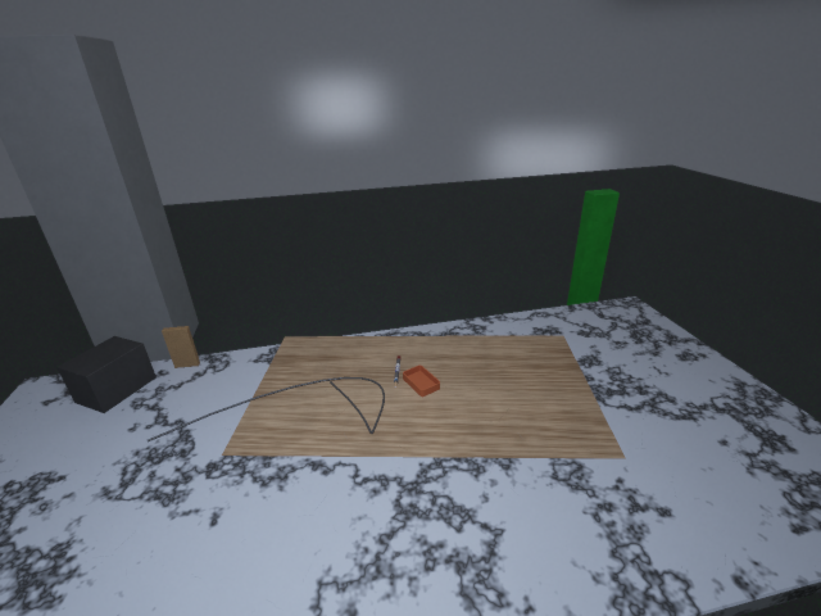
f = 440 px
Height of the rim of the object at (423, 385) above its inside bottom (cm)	1.2 cm
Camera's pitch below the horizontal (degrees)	29°
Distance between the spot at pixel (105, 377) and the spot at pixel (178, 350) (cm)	12.7 cm
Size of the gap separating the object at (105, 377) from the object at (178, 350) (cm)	3.6 cm
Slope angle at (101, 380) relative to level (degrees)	90°
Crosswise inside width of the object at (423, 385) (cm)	3.8 cm
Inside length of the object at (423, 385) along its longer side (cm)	6.1 cm
